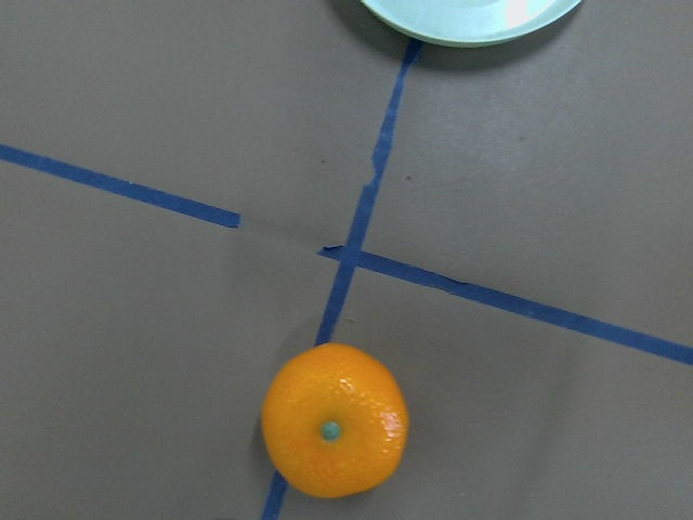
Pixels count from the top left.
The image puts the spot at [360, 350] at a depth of 270 mm.
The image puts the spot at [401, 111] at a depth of 316 mm.
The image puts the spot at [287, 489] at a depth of 288 mm.
